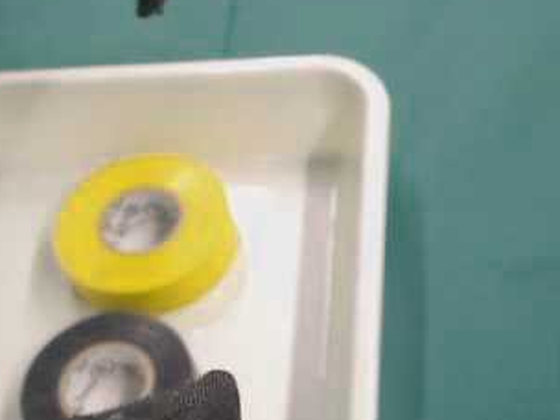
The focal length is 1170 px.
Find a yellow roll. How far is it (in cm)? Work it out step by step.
Position in the image: (146, 238)
Edge pixels: (61, 263), (227, 207)
Size in pixels = sqrt((227 - 61)^2 + (263 - 207)^2) = 175 px
True size ≈ 7.1 cm
Distance = focal length * true size / size in pixels = 1170 * 7.1 / 175 = 47.5 cm
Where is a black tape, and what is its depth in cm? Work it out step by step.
Position in the image: (131, 345)
Edge pixels: (23, 389), (179, 337)
Size in pixels = sqrt((179 - 23)^2 + (389 - 337)^2) = 164 px
True size ≈ 6.3 cm
Distance = focal length * true size / size in pixels = 1170 * 6.3 / 164 = 44.9 cm
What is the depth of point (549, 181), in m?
0.509
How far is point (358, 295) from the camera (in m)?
0.437
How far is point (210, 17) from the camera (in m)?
0.579
